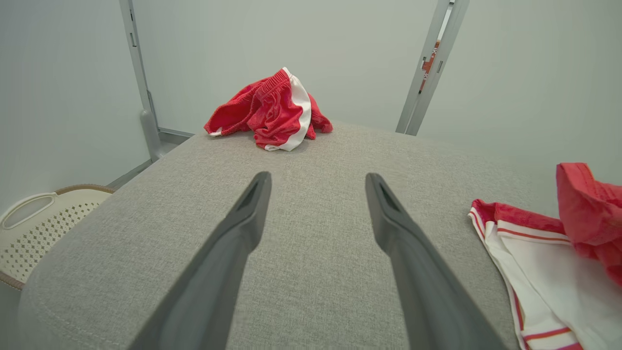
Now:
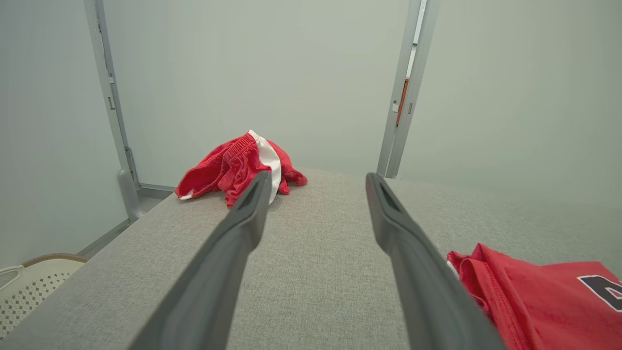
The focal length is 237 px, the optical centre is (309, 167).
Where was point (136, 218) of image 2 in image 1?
[157, 158]
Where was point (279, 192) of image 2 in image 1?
[306, 136]
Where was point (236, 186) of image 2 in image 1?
[267, 124]
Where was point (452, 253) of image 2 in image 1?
[477, 201]
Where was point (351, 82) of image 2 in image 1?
[381, 32]
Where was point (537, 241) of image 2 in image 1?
[557, 202]
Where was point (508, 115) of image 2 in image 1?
[542, 83]
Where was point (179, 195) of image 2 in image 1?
[208, 131]
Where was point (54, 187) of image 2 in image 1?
[82, 120]
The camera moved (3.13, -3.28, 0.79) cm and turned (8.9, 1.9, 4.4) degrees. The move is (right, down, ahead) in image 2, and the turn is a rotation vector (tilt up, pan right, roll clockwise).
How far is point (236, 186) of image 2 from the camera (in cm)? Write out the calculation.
Same point in image 1: (267, 124)
Lens distortion: small
Without the rotation = (267, 124) rotated by (-8.9, -1.9, -4.4) degrees = (258, 165)
Parallax in x = 258 − 236 = 22 px
Pixels from centre = 258 − 309 = -51 px
Depth = (focal length × move right − pixels from centre × move ahead) / parallax = (237 × 3.13 − (-51) × 0.79) / 22 = (741.81 − (-40.29)) / 22 = 782.1 / 22 = 35.6 cm
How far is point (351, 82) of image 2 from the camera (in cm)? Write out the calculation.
Same point in image 1: (381, 32)
Lens distortion: small
Without the rotation = (381, 32) rotated by (-8.9, -1.9, -4.4) degrees = (359, 74)
Parallax in x = 359 − 351 = 8 px, too small to triangulate
Depth by eye ≈ 75.9 cm
